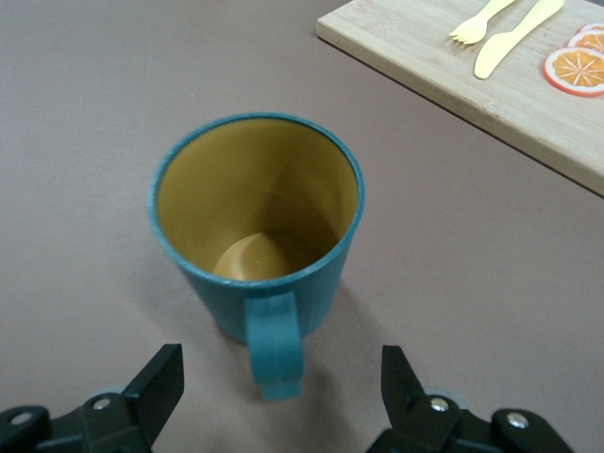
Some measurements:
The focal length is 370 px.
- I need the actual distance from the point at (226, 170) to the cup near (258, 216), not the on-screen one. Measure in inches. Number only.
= 1.9
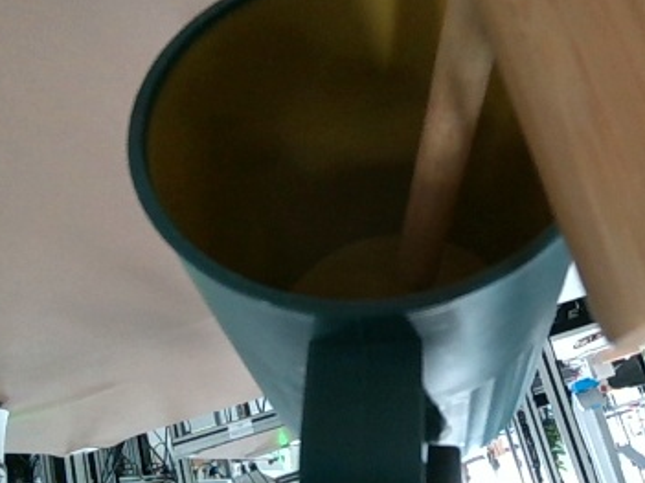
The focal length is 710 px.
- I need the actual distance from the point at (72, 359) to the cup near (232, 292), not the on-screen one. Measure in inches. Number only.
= 40.8
